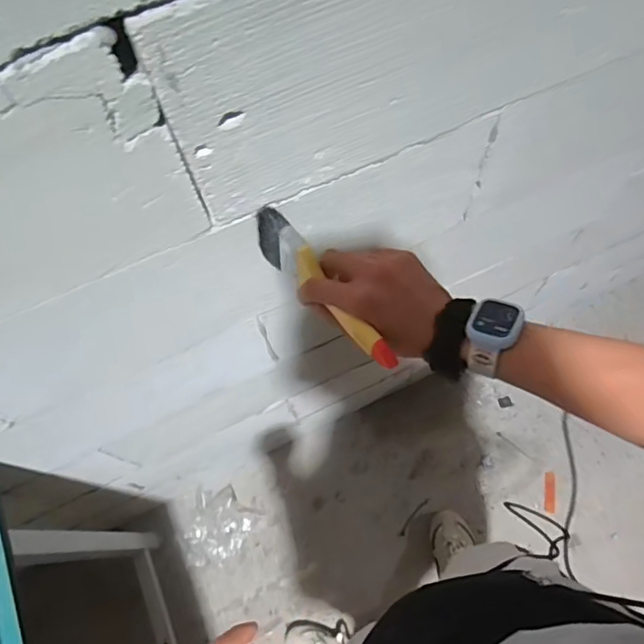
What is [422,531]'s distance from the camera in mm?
1286

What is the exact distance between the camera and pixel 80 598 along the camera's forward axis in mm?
1297

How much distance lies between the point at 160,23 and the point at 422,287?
0.845 ft

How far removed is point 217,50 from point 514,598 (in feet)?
1.557

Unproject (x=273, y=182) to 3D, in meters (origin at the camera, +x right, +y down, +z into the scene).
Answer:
(-0.042, -0.121, 0.455)

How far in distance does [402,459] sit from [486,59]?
3.651ft

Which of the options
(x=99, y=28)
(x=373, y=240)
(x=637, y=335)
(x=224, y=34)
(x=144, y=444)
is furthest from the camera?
(x=637, y=335)

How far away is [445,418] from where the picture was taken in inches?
54.54

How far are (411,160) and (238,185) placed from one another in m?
0.182

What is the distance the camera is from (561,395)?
1.272ft

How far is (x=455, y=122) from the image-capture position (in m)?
0.494

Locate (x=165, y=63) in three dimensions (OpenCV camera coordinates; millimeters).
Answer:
(-94, -155, 313)

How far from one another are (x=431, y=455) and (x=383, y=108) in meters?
1.122

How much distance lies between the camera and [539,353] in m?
0.396

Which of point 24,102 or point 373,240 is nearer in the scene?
point 24,102

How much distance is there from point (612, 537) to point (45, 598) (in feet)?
4.465

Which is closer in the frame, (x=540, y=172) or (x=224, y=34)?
(x=224, y=34)

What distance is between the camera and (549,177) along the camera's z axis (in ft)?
3.494

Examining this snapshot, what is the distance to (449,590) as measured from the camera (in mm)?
459

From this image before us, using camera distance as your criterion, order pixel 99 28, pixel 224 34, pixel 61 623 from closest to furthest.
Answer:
1. pixel 99 28
2. pixel 224 34
3. pixel 61 623

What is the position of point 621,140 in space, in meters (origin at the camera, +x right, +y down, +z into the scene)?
(0.570, -0.346, 0.996)

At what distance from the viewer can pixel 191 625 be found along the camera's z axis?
4.141 feet

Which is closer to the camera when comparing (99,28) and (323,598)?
(99,28)
